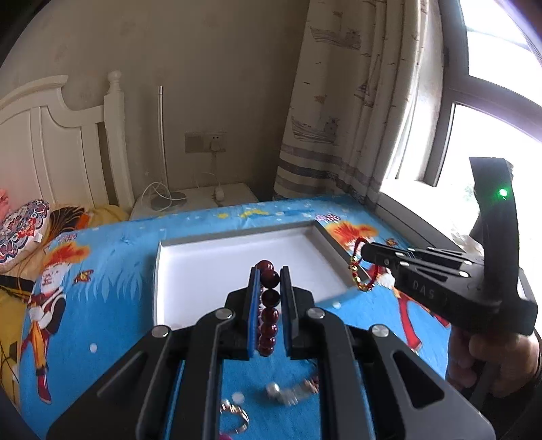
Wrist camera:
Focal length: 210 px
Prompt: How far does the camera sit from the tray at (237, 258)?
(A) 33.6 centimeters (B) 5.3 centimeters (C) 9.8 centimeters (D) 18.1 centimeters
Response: (A) 33.6 centimeters

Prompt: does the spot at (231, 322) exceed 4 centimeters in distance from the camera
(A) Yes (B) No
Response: (A) Yes

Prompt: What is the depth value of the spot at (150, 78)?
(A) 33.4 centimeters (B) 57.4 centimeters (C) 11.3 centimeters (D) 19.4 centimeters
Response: (B) 57.4 centimeters

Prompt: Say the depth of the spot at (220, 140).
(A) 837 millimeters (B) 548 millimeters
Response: (A) 837 millimeters

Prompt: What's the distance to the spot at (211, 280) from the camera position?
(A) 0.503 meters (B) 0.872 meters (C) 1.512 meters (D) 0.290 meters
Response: (D) 0.290 meters

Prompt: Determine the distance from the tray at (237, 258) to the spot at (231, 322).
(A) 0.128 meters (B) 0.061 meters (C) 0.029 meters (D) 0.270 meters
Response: (D) 0.270 meters

